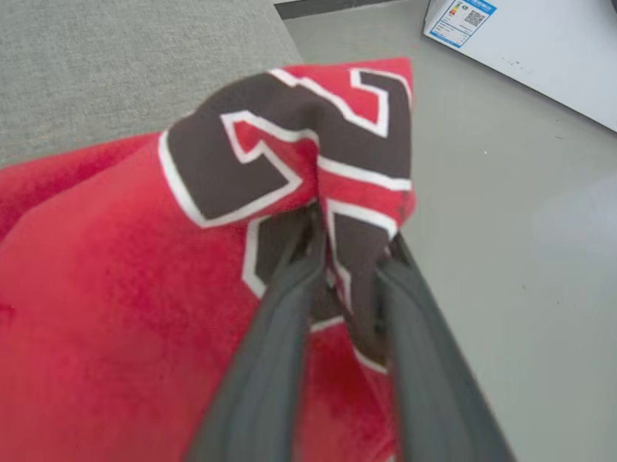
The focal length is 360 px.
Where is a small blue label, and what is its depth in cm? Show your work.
Pixel: (469, 11)
Opposite edges: (447, 9), (476, 31)
Apparent size = √((476 - 447)² + (31 - 9)²) = 36 px
Real size ≈ 7.8 cm
Distance from the camera = focal length × real size / apparent size = 360 × 7.8 / 36 = 78.0 cm
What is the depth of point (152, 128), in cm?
16.0
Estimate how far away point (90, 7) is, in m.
0.17
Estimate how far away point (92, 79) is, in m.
0.16
